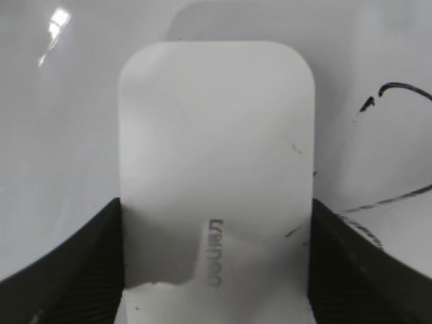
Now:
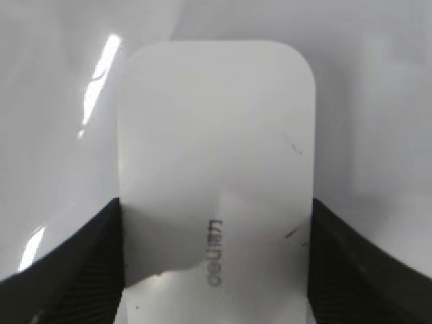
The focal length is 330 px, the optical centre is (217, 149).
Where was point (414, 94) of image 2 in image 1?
[402, 115]
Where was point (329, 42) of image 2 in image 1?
[336, 55]
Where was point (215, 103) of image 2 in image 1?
[238, 96]
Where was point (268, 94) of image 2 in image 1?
[290, 94]
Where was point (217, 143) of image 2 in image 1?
[235, 136]
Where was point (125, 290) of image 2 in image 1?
moved
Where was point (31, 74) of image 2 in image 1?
[11, 35]
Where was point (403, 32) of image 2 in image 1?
[402, 57]
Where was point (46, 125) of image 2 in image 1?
[20, 94]
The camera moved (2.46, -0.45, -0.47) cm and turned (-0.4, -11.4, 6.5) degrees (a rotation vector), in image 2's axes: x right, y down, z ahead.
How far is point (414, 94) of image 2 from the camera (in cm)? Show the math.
In image 1: (402, 115)
Lens distortion: small
With the camera's turn undone = (402, 115) rotated by (0.4, 11.4, -6.5) degrees = (494, 80)
Parallax in x = 494 - 414 = 80 px
Pixels from centre = 494 - 217 = 277 px
Depth = (focal length * move right - pixels from centre * move ahead) / parallax = (330 * 2.46 - 277 * (-0.47)) / 80 = (811.8 - (-130.19)) / 80 = 941.99 / 80 = 11.8 cm
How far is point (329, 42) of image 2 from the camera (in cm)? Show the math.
In image 1: (336, 55)
Lens distortion: small
With the camera's turn undone = (336, 55) rotated by (0.4, 11.4, -6.5) degrees = (404, 25)
Parallax in x = 404 - 329 = 75 px
Pixels from centre = 404 - 217 = 187 px
Depth = (focal length * move right - pixels from centre * move ahead) / parallax = (330 * 2.46 - 187 * (-0.47)) / 75 = (811.8 - (-87.89)) / 75 = 899.69 / 75 = 12.0 cm
